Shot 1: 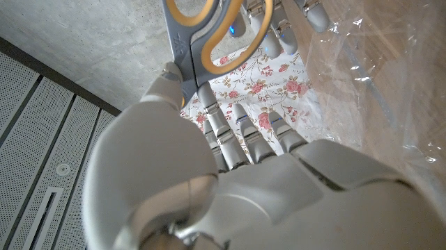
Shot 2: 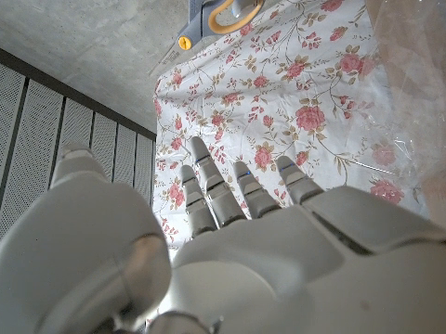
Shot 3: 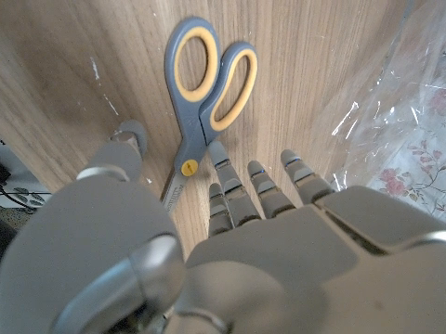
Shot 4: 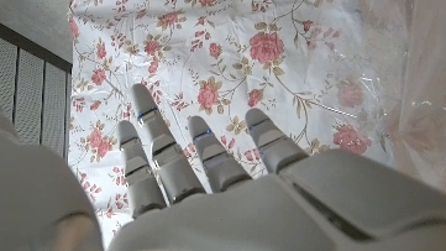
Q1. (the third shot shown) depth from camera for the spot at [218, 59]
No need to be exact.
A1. 16 centimetres

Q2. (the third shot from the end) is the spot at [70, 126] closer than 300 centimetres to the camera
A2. Yes

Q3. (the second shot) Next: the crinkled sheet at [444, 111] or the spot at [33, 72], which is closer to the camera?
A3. The crinkled sheet at [444, 111]

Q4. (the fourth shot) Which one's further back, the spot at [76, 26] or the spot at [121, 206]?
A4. The spot at [76, 26]

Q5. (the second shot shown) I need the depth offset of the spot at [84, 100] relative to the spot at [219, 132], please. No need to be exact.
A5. 56 centimetres

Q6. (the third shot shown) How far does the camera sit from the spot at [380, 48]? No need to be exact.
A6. 31 centimetres

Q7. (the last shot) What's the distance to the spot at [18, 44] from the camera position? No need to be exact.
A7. 139 centimetres

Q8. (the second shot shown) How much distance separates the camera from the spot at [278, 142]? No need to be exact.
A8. 70 centimetres

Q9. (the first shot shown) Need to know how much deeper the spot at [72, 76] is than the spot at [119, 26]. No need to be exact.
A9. 28 centimetres

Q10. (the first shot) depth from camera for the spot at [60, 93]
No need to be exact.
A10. 112 centimetres

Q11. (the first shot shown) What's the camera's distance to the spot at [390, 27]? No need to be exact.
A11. 24 centimetres

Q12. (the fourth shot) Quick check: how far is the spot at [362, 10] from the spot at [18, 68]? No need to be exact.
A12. 162 centimetres

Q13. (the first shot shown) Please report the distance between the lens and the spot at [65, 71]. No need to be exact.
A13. 112 centimetres

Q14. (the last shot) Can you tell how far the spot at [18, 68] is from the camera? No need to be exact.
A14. 137 centimetres

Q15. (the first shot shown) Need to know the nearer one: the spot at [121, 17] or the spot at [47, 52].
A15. The spot at [121, 17]

